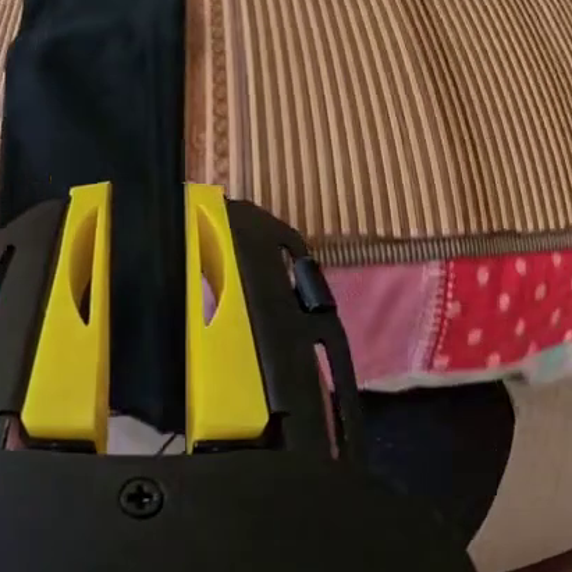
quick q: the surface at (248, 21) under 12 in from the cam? Yes
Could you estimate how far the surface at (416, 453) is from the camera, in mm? Roughly 237 mm from the viewpoint.
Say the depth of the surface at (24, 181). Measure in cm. Maybe 18.5 cm.
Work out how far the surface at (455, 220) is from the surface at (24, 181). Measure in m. They're about 0.240 m apart.
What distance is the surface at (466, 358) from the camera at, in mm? I'd estimate 213 mm.
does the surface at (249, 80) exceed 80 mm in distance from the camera Yes
